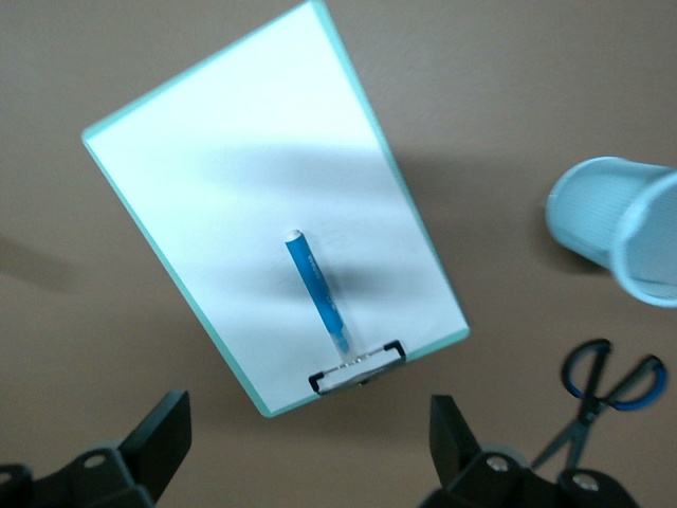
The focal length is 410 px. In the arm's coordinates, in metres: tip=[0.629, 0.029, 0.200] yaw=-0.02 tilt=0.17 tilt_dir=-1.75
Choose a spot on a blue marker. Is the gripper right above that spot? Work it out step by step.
Blue marker: pixel (304, 259)
Going straight down, the gripper lands at: (332, 259)
Error right in the picture ≈ -0.023 m
Error up in the picture ≈ 0.004 m
Picture right, in the arm's axes = (cos(yaw), sin(yaw)) = (cos(-0.02), sin(-0.02)) = (1.000, -0.020)
Picture up, in the arm's axes = (-sin(yaw), cos(yaw)) = (0.020, 1.000)
Move = error right · picture right + error up · picture up = -0.023 · (1.000, -0.020) + 0.004 · (0.020, 1.000) = (-0.023, 0.004) m
Target = tip + move = (0.629, 0.029) + (-0.023, 0.004) = (0.606, 0.033) m
Length of the move = √((-0.023)² + 0.004²) = 0.023 m
Lined up (within 0.02 m)? 0.023 ≥ 0.02, so no
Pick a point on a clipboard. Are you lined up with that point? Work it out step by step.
Clipboard: pixel (259, 145)
Going straight down, the gripper lands at: (332, 259)
Error right in the picture ≈ -0.057 m
Error up in the picture ≈ 0.098 m
Picture right, in the arm's axes = (cos(yaw), sin(yaw)) = (cos(-0.02), sin(-0.02)) = (1.000, -0.020)
Picture up, in the arm's axes = (-sin(yaw), cos(yaw)) = (0.020, 1.000)
Move = error right · picture right + error up · picture up = -0.057 · (1.000, -0.020) + 0.098 · (0.020, 1.000) = (-0.055, 0.099) m
Target = tip + move = (0.629, 0.029) + (-0.055, 0.099) = (0.574, 0.128) m
Length of the move = √((-0.055)² + 0.099²) = 0.113 m
Lined up (within 0.02 m)? 0.113 ≥ 0.02, so no
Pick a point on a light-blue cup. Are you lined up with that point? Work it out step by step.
Light-blue cup: pixel (611, 205)
Going straight down, the gripper lands at: (332, 259)
Error right in the picture ≈ 0.187 m
Error up in the picture ≈ 0.060 m
Picture right, in the arm's axes = (cos(yaw), sin(yaw)) = (cos(-0.02), sin(-0.02)) = (1.000, -0.020)
Picture up, in the arm's axes = (-sin(yaw), cos(yaw)) = (0.020, 1.000)
Move = error right · picture right + error up · picture up = 0.187 · (1.000, -0.020) + 0.060 · (0.020, 1.000) = (0.188, 0.056) m
Target = tip + move = (0.629, 0.029) + (0.188, 0.056) = (0.817, 0.085) m
Length of the move = √(0.188² + 0.056²) = 0.196 m
Lined up (within 0.02 m)? 0.196 ≥ 0.02, so no
